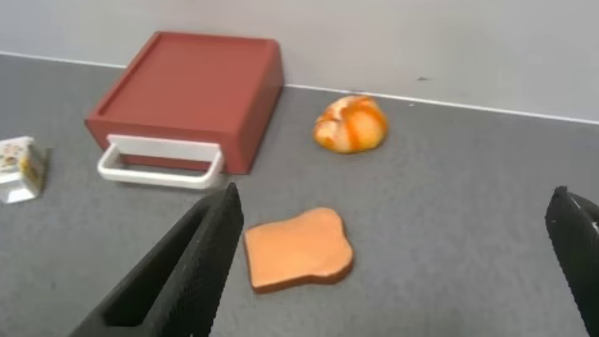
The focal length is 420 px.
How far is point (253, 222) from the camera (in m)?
0.517
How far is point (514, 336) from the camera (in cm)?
43.3
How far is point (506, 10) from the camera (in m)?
0.541
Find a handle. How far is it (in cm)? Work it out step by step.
Position in the image: (125, 144)
Opposite edges: (102, 156), (221, 167)
Span in the image = sqrt((221 - 102)^2 + (167 - 156)^2) = 120 px
True span ≈ 15.5 cm
Depth = focal length * true span / span in the image = 420 * 15.5 / 120 = 54.2 cm
